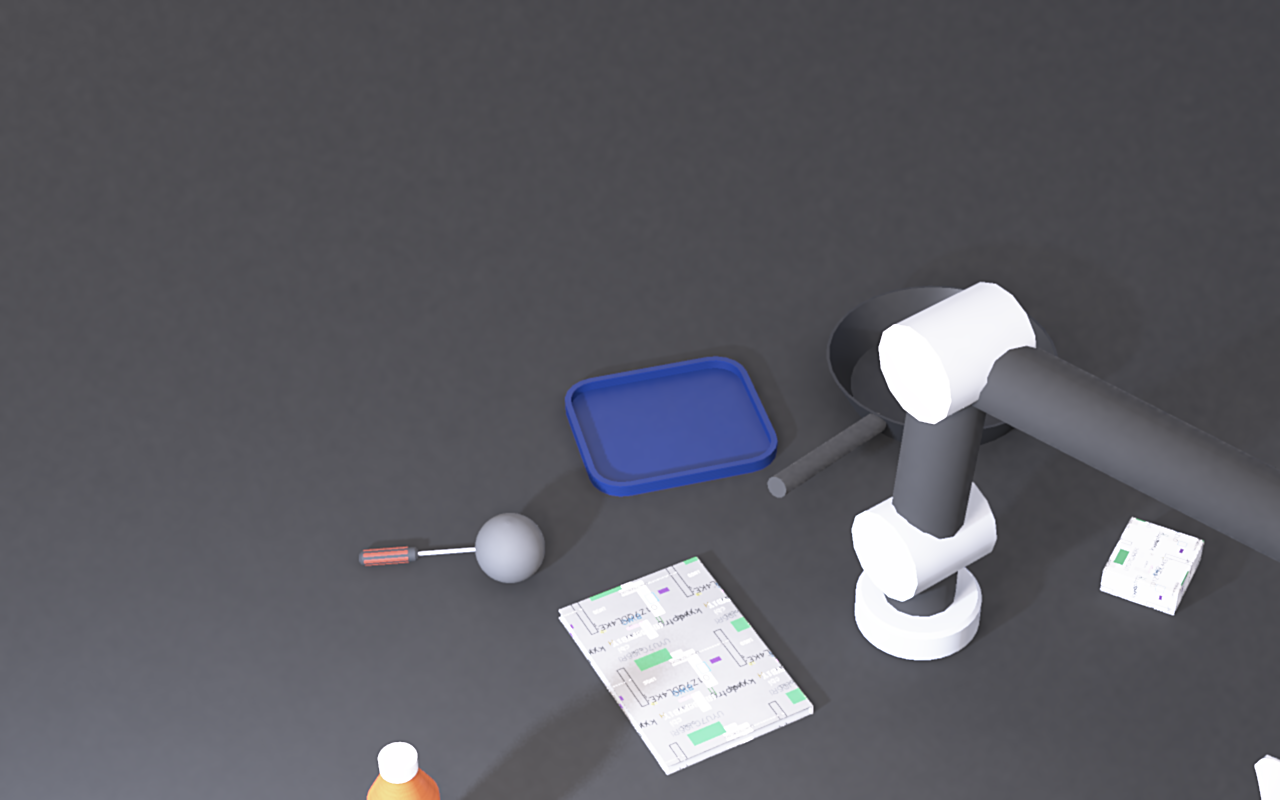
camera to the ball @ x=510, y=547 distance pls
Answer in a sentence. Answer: In this image, the depth of the ball @ x=510, y=547 is roughly 6.7 ft.
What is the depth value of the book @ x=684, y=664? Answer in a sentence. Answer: The book @ x=684, y=664 has a depth from the camera of 6.5 ft.
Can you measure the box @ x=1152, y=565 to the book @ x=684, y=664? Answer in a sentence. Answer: The distance from the box @ x=1152, y=565 to the book @ x=684, y=664 is 1.5 ft.
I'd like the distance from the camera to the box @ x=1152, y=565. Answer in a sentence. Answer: Relative to the camera, the box @ x=1152, y=565 sits at a depth of 6.7 ft.
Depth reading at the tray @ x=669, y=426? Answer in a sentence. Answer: Seen from the camera, the tray @ x=669, y=426 lies at a depth of 7.4 ft.
